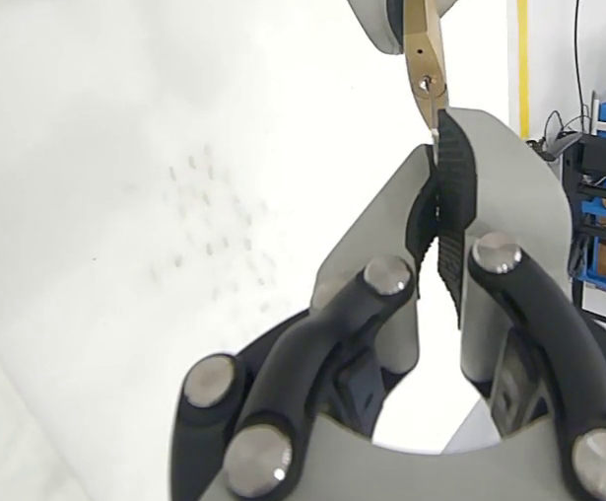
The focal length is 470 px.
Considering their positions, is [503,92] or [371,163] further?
[503,92]

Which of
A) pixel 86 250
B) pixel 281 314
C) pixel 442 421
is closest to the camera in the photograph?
pixel 86 250

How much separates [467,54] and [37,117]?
0.350m

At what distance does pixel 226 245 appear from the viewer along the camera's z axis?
0.299 m

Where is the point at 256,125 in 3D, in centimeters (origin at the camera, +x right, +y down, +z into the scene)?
(-2.7, -7.3, 28.4)

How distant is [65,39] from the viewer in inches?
8.30

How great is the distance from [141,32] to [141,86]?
26mm

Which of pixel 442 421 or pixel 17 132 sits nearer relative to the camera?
pixel 17 132

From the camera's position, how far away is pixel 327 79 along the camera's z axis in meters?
0.307

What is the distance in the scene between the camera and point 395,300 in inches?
3.42

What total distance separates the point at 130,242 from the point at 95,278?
22 mm

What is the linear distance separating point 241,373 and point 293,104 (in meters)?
0.236

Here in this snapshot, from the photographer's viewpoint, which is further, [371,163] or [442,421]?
[442,421]

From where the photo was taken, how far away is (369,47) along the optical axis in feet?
1.057

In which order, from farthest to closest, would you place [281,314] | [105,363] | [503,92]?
1. [503,92]
2. [281,314]
3. [105,363]

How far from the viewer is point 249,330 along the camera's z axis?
33.4cm

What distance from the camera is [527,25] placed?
1.821 metres

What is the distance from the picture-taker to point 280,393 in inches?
3.05

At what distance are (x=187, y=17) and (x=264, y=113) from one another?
70 mm

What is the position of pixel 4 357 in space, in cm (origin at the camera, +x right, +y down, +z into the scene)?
(-12.9, 4.5, 24.8)

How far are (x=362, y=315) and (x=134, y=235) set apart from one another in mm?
201

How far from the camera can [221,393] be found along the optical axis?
0.274 feet

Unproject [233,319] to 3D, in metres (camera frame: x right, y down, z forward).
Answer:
(-0.040, 0.040, 0.321)
